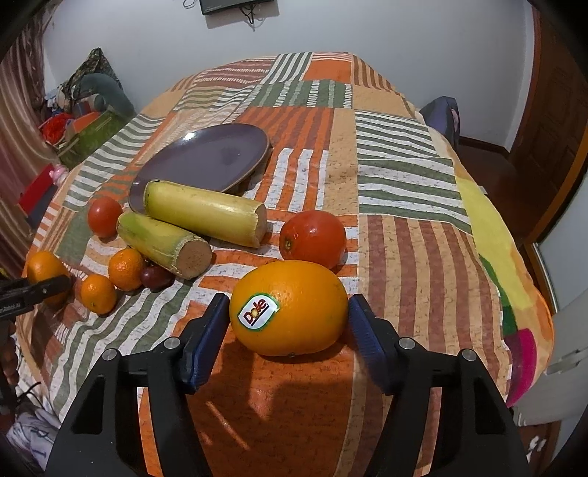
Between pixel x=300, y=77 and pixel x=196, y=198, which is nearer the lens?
pixel x=196, y=198

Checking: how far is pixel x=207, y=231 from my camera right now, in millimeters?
roughly 168 millimeters

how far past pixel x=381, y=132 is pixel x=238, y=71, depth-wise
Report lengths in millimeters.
roughly 208 millimeters

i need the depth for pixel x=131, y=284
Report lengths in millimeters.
roughly 154 millimeters

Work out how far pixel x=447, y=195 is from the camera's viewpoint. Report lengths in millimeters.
roughly 205 millimeters

